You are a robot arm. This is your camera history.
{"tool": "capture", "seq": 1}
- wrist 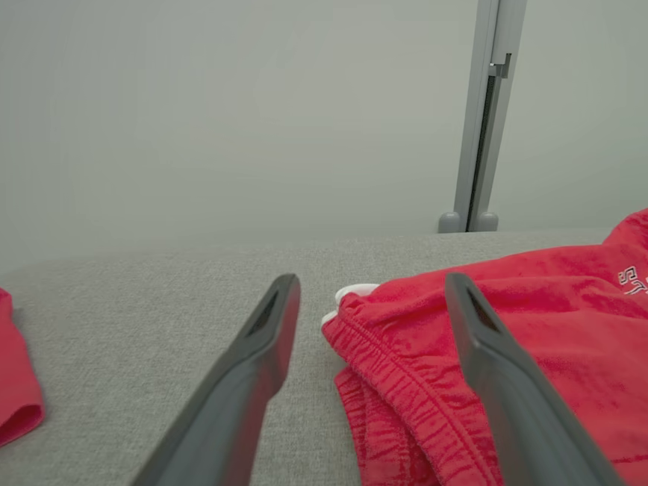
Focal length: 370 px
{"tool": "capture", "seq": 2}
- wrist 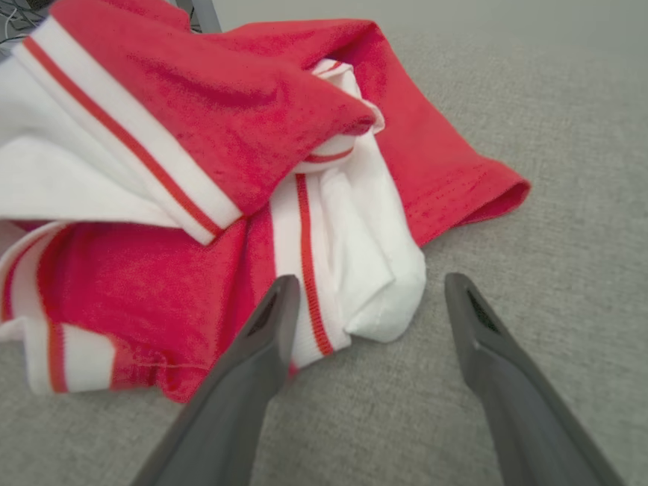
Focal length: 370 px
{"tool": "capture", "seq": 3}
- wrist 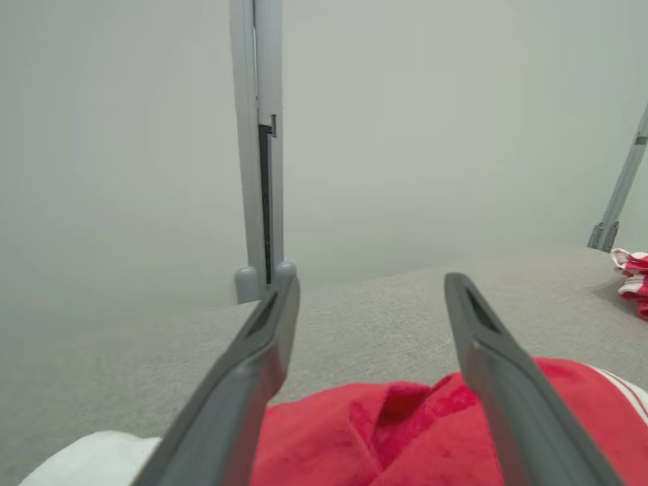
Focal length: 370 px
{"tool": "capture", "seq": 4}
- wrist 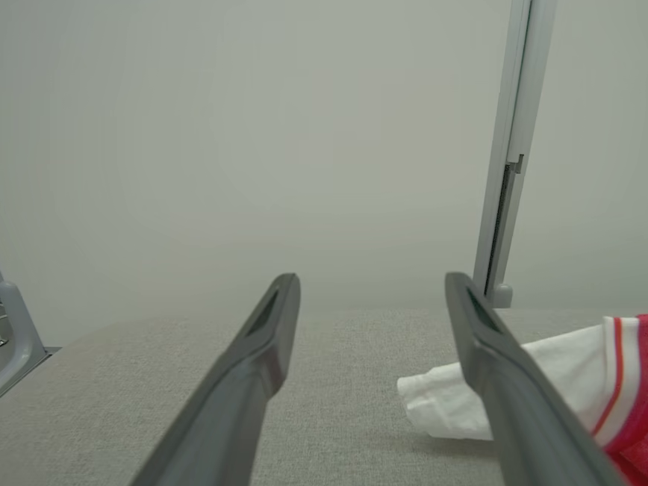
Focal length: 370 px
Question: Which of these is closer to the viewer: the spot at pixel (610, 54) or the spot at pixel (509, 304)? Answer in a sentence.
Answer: It's the spot at pixel (610, 54).

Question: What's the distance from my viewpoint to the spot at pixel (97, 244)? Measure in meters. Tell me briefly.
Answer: 0.772 meters from the camera.

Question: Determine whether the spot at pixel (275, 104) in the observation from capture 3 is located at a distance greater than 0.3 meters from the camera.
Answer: Yep

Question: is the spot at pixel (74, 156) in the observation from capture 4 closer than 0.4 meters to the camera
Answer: Nope

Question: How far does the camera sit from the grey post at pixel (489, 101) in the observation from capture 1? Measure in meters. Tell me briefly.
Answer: Estimated at 0.573 meters.

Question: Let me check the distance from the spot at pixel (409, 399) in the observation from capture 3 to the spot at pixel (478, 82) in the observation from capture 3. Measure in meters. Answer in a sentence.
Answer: I'd say 0.679 meters.

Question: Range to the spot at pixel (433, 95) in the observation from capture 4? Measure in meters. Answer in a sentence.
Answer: The spot at pixel (433, 95) in the observation from capture 4 sits about 0.601 meters away.

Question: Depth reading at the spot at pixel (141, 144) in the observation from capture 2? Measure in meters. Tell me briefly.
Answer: About 0.114 meters from the camera.

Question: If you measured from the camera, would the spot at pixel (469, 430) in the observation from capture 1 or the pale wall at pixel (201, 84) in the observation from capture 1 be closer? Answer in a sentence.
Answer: It's the spot at pixel (469, 430) in the observation from capture 1.

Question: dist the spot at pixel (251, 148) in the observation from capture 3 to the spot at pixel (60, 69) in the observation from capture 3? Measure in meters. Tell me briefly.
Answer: Looks like 0.246 meters.

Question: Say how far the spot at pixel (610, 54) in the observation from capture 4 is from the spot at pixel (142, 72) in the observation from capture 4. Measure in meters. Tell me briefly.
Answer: Looks like 0.760 meters.

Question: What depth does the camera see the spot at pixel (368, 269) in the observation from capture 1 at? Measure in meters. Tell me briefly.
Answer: Roughly 0.294 meters.

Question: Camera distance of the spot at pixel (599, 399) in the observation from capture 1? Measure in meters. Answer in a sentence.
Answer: It's roughly 0.130 meters from the lens.

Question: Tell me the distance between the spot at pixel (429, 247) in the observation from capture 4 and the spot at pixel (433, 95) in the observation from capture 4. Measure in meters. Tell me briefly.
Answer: Best guess: 0.276 meters.

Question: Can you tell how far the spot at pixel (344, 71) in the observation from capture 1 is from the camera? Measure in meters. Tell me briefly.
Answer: Estimated at 0.556 meters.

